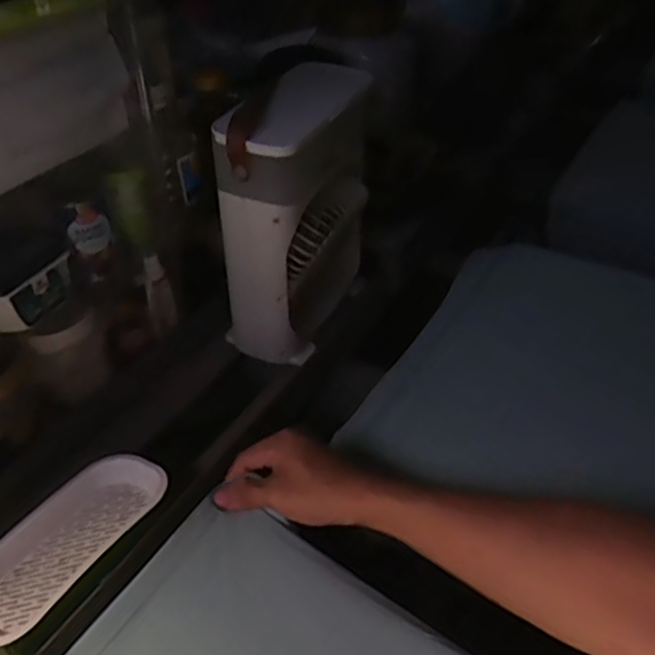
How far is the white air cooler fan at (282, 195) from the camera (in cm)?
73.1
